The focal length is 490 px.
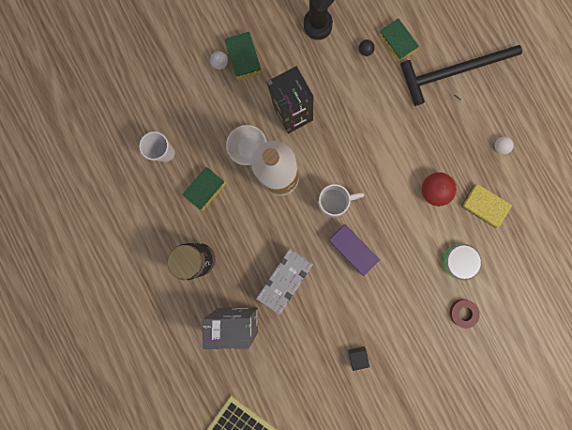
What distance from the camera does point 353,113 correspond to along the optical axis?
1205mm

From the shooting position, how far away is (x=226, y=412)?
1.167 metres

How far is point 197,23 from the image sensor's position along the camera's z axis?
4.057ft

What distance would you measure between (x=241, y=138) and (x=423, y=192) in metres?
0.458

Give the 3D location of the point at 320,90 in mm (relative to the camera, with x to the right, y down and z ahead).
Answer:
(85, -309, 1212)

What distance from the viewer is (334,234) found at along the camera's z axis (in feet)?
3.845

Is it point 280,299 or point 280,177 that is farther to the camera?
point 280,299

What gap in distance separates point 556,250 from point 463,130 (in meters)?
0.367

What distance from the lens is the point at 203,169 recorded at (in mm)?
1181

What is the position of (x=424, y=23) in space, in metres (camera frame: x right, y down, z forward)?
(0.350, -0.485, 1.208)

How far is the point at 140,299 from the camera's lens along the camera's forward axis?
120.8 cm

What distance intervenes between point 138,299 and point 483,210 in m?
0.849

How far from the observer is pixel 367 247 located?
1.137 metres

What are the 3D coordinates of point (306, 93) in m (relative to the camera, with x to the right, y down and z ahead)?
(0.041, -0.248, 0.999)

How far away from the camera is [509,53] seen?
1168mm

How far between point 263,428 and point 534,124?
978mm

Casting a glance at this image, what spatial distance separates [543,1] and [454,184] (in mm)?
548

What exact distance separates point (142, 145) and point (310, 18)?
0.494 metres

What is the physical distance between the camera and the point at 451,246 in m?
1.168
